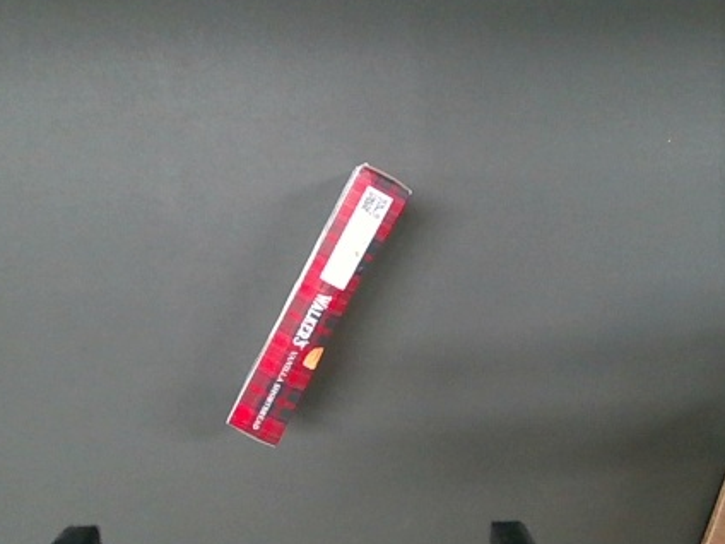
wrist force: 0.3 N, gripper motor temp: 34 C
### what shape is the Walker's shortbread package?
a long rectangular box

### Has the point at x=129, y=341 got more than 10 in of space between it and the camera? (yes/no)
Yes.

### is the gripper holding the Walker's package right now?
No, the package is lying on the surface away from the gripper fingers.

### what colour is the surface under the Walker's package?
The surface is grey.

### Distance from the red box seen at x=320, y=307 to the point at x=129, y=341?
7.5 in.

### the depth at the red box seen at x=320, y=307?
19.0 in.

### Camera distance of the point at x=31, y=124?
21.3 in.

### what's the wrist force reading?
The wrist force reads 0.3 N.

